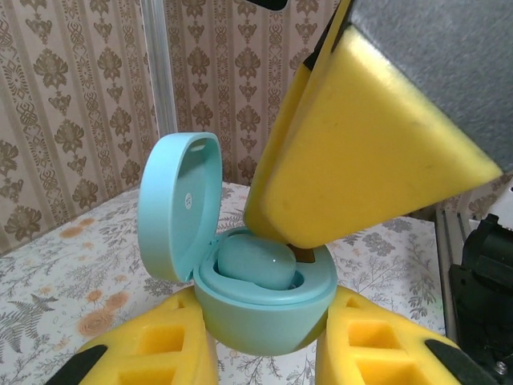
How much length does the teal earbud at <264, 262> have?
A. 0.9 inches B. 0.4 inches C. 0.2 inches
A. 0.9 inches
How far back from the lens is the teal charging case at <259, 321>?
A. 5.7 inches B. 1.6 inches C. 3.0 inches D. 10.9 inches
C. 3.0 inches
